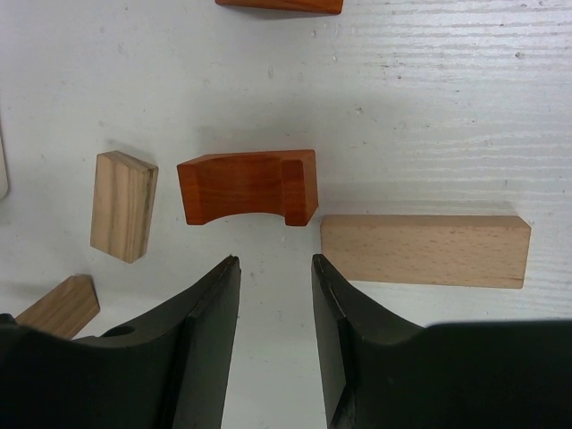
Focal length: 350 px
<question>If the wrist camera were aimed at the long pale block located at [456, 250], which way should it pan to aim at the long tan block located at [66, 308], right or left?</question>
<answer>left</answer>
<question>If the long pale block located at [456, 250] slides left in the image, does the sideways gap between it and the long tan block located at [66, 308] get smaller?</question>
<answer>yes</answer>
